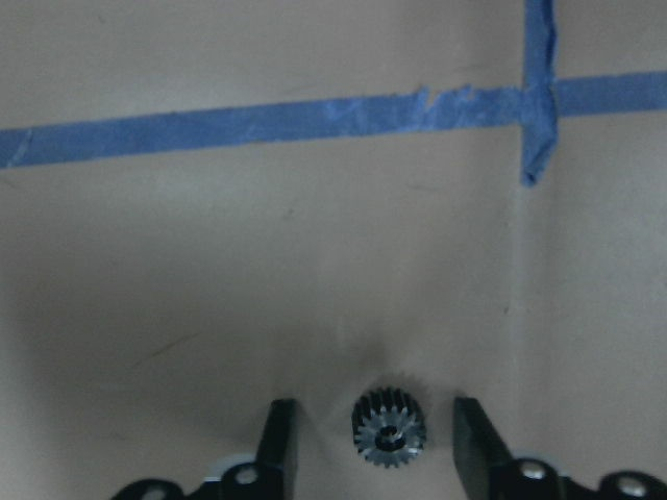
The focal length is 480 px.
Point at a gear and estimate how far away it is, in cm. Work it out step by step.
Pixel: (388, 419)
Edge pixels: (385, 389), (392, 464)
Span in pixels = sqrt((392 - 385)^2 + (464 - 389)^2) = 75 px
Real span: about 2.3 cm
Depth = focal length * real span / span in pixels = 480 * 2.3 / 75 = 14.7 cm
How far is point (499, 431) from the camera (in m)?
0.154
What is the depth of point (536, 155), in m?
0.131
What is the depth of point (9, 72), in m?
0.123
